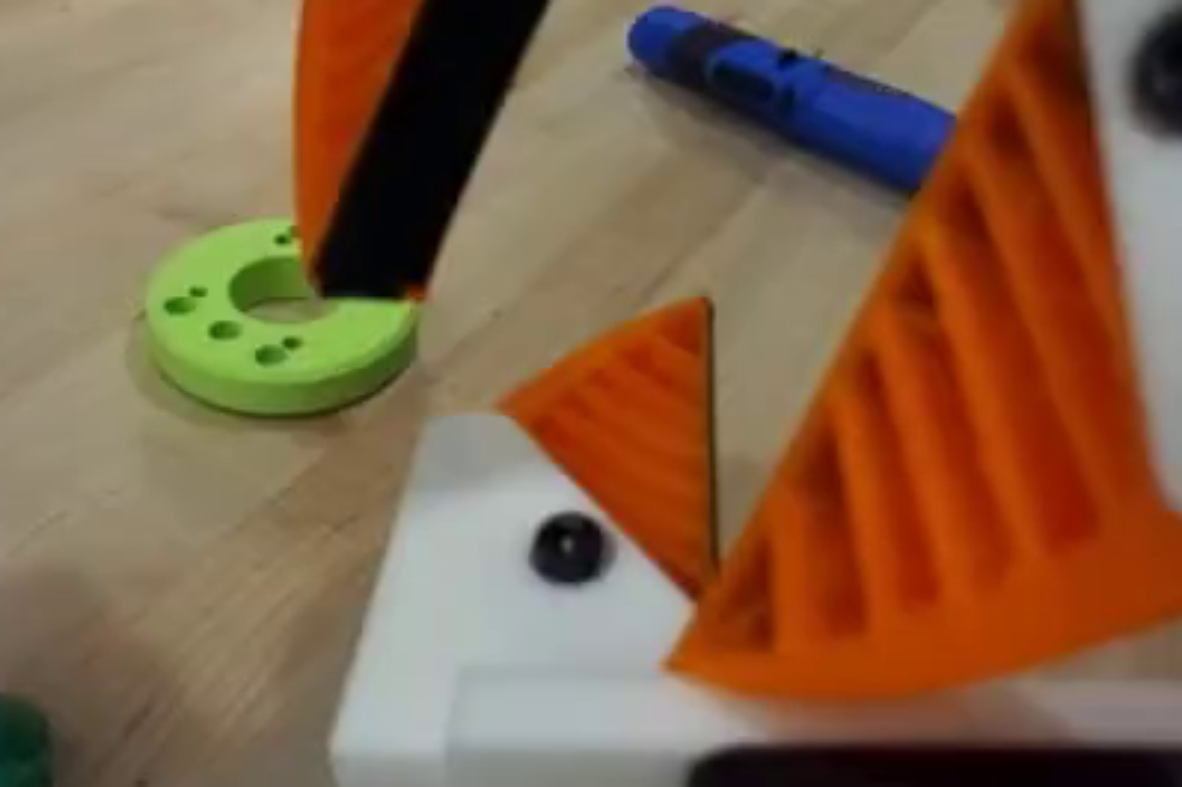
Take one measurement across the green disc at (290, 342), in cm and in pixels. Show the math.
Physical size ≈ 8.5 cm
Opposite edges: (168, 262), (369, 393)
Apparent size = √((369 − 168)² + (393 − 262)²) = 240 px
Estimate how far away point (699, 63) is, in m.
0.585
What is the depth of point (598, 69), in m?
0.606
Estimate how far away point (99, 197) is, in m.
0.425
